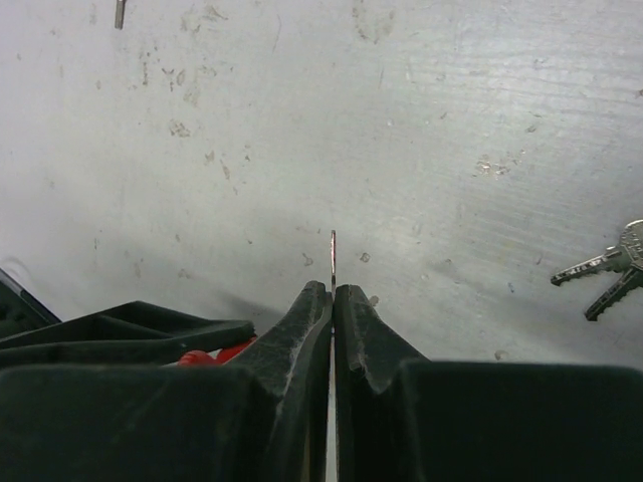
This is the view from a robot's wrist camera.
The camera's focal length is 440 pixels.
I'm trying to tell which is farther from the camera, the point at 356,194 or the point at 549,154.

The point at 356,194.

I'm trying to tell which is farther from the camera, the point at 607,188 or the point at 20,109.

The point at 20,109.

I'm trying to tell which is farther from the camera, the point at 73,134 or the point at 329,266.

The point at 73,134.

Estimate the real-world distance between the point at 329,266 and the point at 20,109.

376 millimeters.

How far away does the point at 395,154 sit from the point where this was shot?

201 millimeters.

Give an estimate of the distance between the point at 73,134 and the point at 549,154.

369 millimeters.

